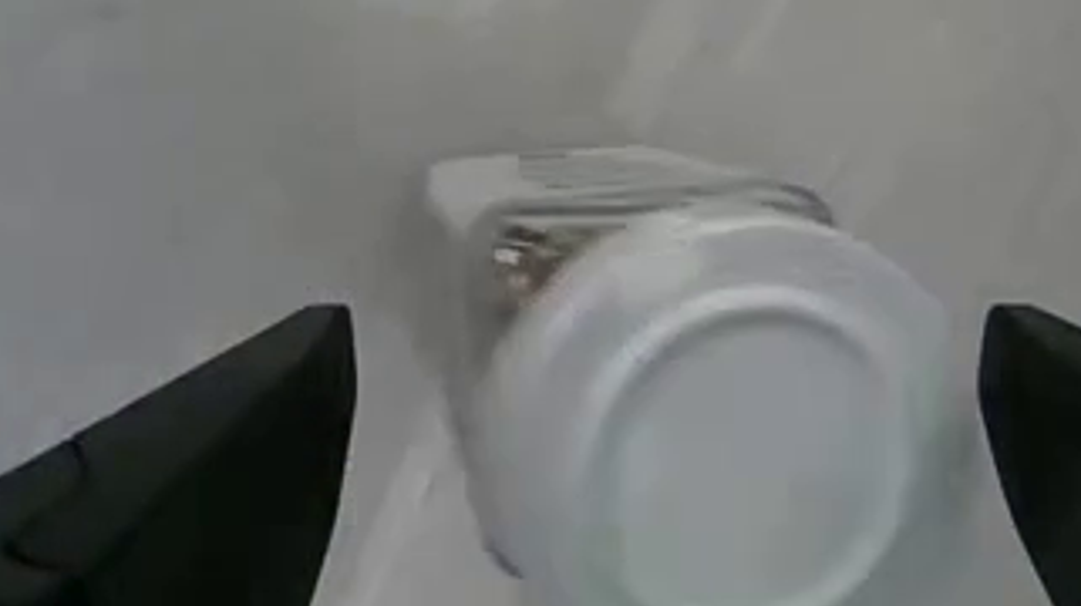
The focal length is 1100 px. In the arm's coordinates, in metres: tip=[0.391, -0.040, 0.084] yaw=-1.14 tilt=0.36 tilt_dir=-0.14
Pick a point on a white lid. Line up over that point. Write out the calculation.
White lid: at (725, 439)
Spot straight below the gripper: (680, 361)
Offset right in the image ~ 0.000 m
Offset up in the image ~ -0.004 m
Image right, in the arm's axes = (cos(yaw), sin(yaw)) = (cos(-1.14), sin(-1.14)) = (0.418, -0.909)
Image up, in the arm's axes = (-sin(yaw), cos(yaw)) = (0.909, 0.418)
Move = offset right * image right + offset up * image up = 0.000 * (0.418, -0.909) + (-0.004) * (0.909, 0.418) = (-0.004, -0.002) m
Goal = tip + move = (0.391, -0.040) + (-0.004, -0.002) = (0.387, -0.042) m
Distance to move = sqrt((-0.004)**2 + (-0.002)**2) = 0.004 m
Already lined up (within 0.02 m)? 0.004 < 0.02, so yes
